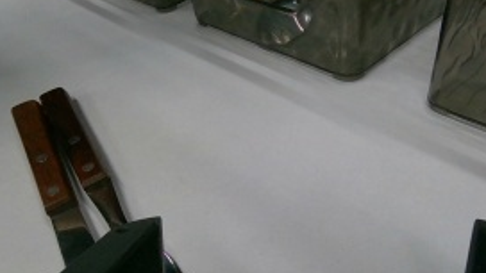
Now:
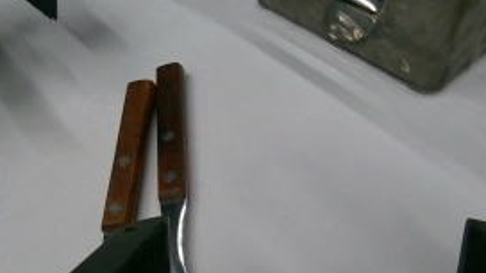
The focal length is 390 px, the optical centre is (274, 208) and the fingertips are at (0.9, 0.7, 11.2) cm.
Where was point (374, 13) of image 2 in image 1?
[297, 16]
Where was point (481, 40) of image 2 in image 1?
[391, 33]
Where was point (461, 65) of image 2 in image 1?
[377, 54]
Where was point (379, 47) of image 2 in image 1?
[305, 45]
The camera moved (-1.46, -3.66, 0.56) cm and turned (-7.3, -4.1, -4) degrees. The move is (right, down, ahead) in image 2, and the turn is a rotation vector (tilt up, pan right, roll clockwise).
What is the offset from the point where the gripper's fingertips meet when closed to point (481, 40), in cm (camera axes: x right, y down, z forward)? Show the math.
Match in image 1: (391, 33)
Lens distortion: small
Without the rotation = (391, 33) rotated by (7.3, 4.1, 4) degrees = (447, -26)
Parallax in y = -26 - 40 = -66 px
Pixels from centre = -26 - 208 = -234 px
Depth = (focal length * move down - pixels from centre * move ahead) / parallax = (390 * (-3.66) - (-234) * 0.56) / (-66) = (-1427.4 - (-131.04)) / (-66) = -1296.36 / (-66) = 19.6 cm
Right of the camera ~ 10.5 cm
Down from the camera ~ -8.6 cm
Offset = (right, down, depth) - fingertips = (10.5, -8.6, 19.6) - (0.9, 0.7, 11.2) = (9.6, -9.3, 8.4) cm
Would the fingertips close on that exact spot? no
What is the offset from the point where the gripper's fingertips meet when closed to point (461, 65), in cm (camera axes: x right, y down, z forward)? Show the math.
Match in image 1: (377, 54)
Lens distortion: small
Without the rotation = (377, 54) rotated by (7.3, 4.1, 4) degrees = (428, -2)
Parallax in y = -2 - 65 = -67 px
Pixels from centre = -2 - 208 = -210 px
Depth = (focal length * move down - pixels from centre * move ahead) / parallax = (390 * (-3.66) - (-210) * 0.56) / (-67) = (-1427.4 - (-117.6)) / (-67) = -1309.8 / (-67) = 19.5 cm
Right of the camera ~ 9.5 cm
Down from the camera ~ -7.3 cm
Offset = (right, down, depth) - fingertips = (9.5, -7.3, 19.5) - (0.9, 0.7, 11.2) = (8.6, -8.0, 8.3) cm
Would the fingertips close on that exact spot? no
